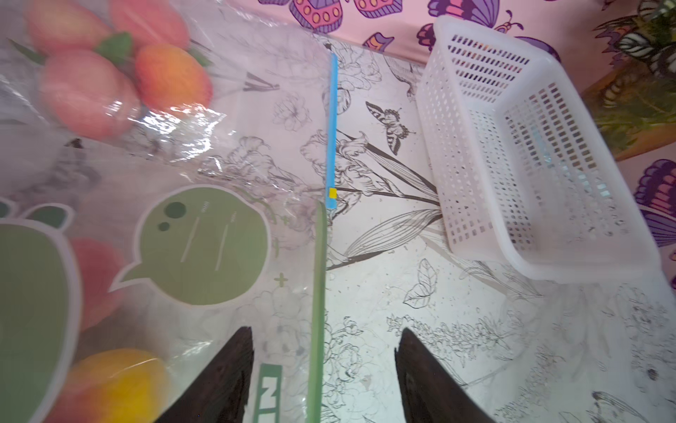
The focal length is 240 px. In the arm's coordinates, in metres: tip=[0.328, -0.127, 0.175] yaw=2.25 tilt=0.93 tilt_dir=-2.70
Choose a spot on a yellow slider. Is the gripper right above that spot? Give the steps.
Yellow slider: pixel (332, 193)
Going straight down, the gripper lands at: (277, 329)
Offset right in the picture ~ 0.057 m
Offset up in the picture ~ 0.147 m
Picture right, in the arm's axes = (cos(yaw), sin(yaw)) = (cos(2.25), sin(2.25)) = (-0.628, 0.778)
Picture up, in the arm's axes = (-sin(yaw), cos(yaw)) = (-0.778, -0.628)
Move = offset right * picture right + offset up * picture up = 0.057 * (-0.628, 0.778) + 0.147 * (-0.778, -0.628) = (-0.150, -0.048) m
Target = tip + move = (0.328, -0.127) + (-0.150, -0.048) = (0.178, -0.175) m
Length of the move = sqrt((-0.150)**2 + (-0.048)**2) = 0.157 m
Lined up (within 0.02 m)? 0.157 >= 0.02, so no
